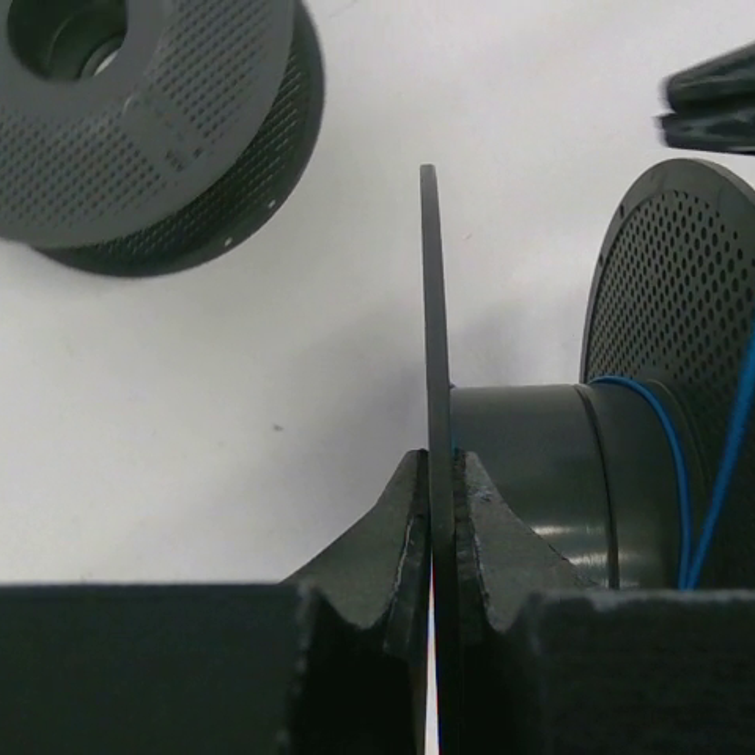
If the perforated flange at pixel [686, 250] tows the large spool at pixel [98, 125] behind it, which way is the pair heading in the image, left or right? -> Right.
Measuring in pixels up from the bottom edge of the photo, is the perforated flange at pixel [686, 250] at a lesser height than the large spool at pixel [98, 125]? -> Yes.
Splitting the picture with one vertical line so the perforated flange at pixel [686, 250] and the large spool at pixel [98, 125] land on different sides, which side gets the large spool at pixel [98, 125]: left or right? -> Left.
